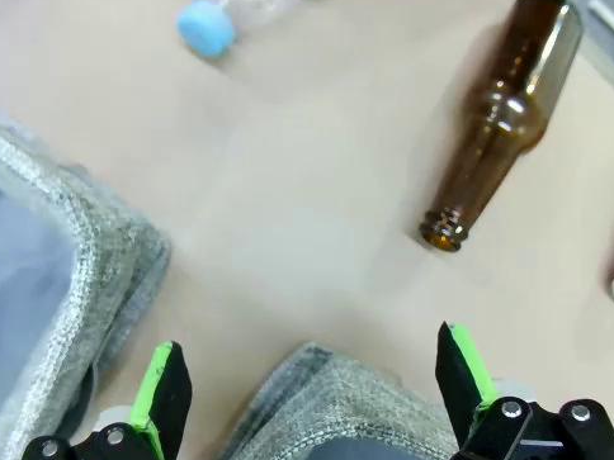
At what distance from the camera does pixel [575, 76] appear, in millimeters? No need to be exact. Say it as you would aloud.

Three hundred one millimetres.

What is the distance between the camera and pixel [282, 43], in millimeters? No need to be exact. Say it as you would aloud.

Two hundred sixty-six millimetres.

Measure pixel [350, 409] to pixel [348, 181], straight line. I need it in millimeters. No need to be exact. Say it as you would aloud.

One hundred forty-two millimetres.

